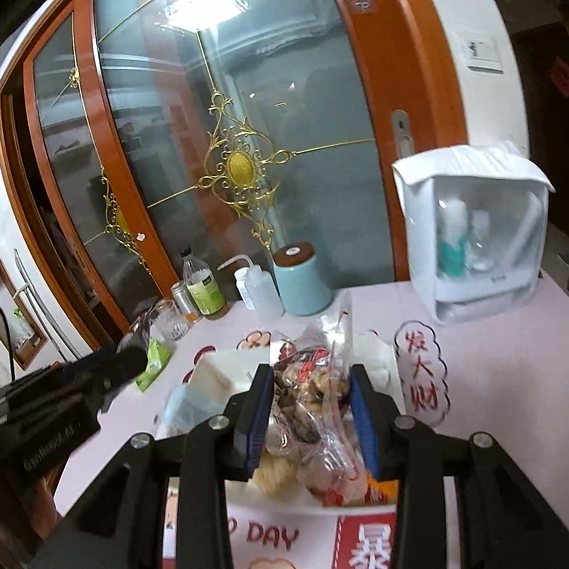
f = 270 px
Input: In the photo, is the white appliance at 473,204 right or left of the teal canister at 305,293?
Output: right
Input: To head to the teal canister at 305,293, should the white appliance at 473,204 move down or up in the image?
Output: down
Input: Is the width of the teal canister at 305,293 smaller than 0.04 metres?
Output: no
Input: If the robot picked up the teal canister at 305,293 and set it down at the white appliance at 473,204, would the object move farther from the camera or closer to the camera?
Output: closer
